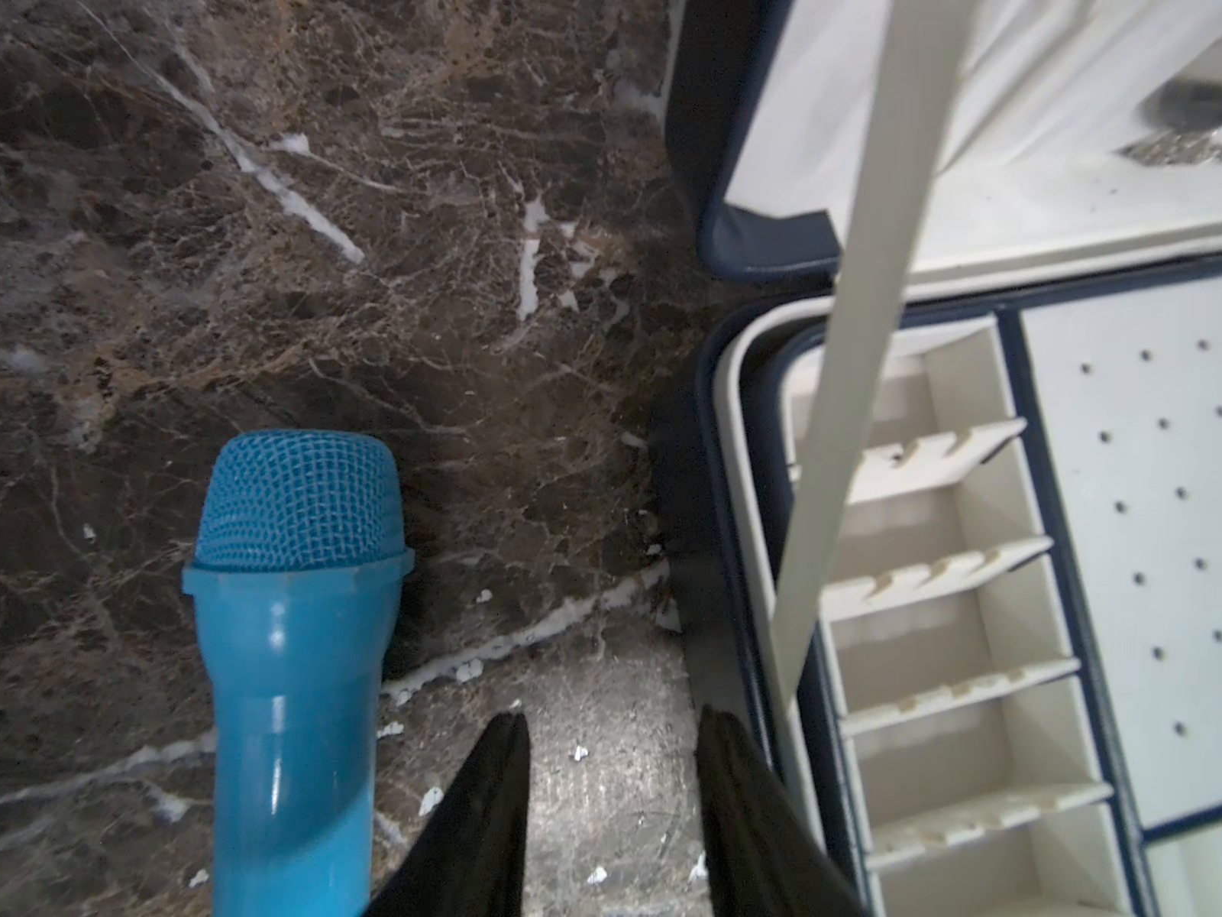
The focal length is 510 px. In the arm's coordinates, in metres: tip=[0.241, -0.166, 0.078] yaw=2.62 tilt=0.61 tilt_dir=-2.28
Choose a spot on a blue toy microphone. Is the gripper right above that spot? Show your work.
Blue toy microphone: pixel (292, 578)
Spot straight below the gripper: (586, 645)
Offset right in the picture: about -0.068 m
Offset up in the picture: about 0.026 m
Picture right, in the arm's axes = (cos(yaw), sin(yaw)) = (cos(2.62), sin(2.62)) = (-0.867, 0.498)
Picture up, in the arm's axes = (-sin(yaw), cos(yaw)) = (-0.498, -0.867)
Move = offset right * picture right + offset up * picture up = -0.068 * (-0.867, 0.498) + 0.026 * (-0.498, -0.867) = (0.046, -0.056) m
Goal = tip + move = (0.241, -0.166) + (0.046, -0.056) = (0.287, -0.222) m
Length of the move = sqrt(0.046^2 + (-0.056)^2) = 0.072 m
Lined up (within 0.02 m)? 0.072 >= 0.02, so no
